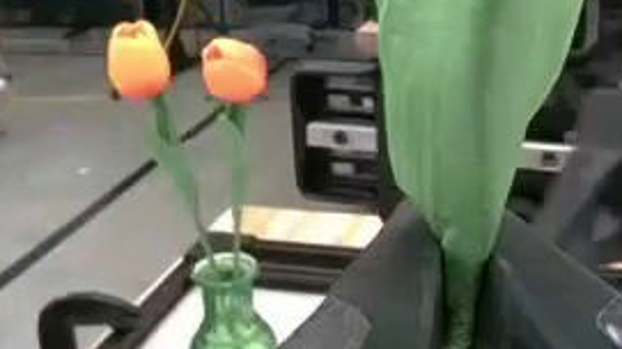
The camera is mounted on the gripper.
In photo terms, if a rope tied to the flower @ <136, 53> is pulled leftwards, does the flower @ <136, 53> move toward the centre or away from the centre? Answer: away from the centre
Suppose a robot drags the flower @ <136, 53> a little to the right. Relative to the image, is that toward the centre or away from the centre? Answer: toward the centre
